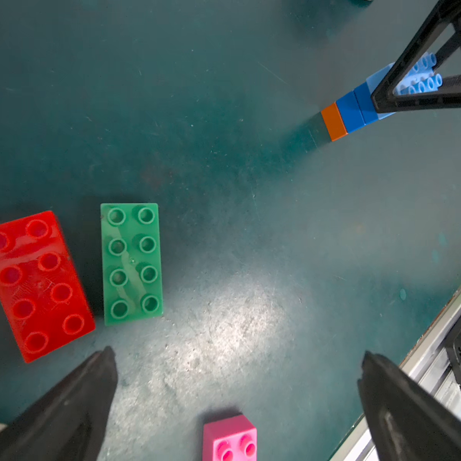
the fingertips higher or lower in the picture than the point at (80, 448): higher
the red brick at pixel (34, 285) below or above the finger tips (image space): above
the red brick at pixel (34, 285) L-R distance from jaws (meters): 0.10 left
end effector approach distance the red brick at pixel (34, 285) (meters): 0.04
